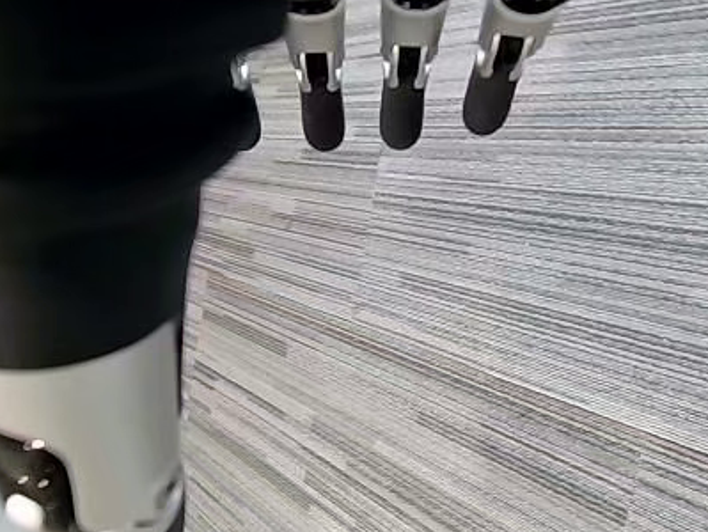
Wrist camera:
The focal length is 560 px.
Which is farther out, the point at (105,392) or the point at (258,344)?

The point at (258,344).

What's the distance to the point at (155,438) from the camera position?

0.073 m.

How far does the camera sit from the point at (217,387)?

1.101 m.

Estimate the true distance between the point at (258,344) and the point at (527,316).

0.512 m.

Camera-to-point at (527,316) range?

0.696 m.

